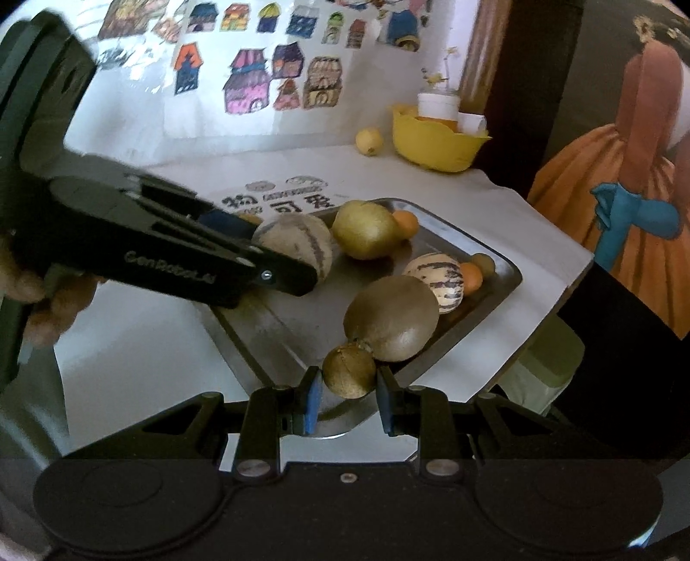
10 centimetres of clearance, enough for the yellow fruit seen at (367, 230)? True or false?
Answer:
true
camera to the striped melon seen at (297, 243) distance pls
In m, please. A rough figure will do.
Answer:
It's about 0.17 metres away.
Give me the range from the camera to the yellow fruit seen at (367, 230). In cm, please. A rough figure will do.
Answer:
Around 28 centimetres.
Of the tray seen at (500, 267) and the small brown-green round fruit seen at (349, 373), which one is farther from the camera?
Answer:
I'd go with the tray.
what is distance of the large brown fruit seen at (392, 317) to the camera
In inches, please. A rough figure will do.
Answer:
The depth is 8 inches.
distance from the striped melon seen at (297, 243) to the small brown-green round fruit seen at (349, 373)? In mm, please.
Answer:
About 78 millimetres, straight-line.
